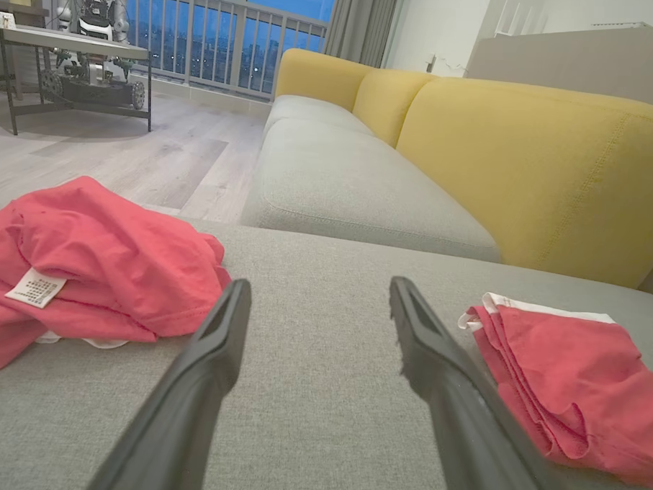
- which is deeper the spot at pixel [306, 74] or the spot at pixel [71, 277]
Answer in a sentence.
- That would be the spot at pixel [306, 74].
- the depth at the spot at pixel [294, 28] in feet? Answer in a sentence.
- That's 9.8 ft.
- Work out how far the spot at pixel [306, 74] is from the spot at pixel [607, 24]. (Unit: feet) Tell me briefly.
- About 5.5 ft, straight-line.
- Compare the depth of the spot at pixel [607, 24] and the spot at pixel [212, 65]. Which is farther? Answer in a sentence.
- The spot at pixel [212, 65] is farther.
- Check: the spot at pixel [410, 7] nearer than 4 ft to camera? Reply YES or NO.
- NO
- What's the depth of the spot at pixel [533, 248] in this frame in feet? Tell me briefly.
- 2.4 ft or so.
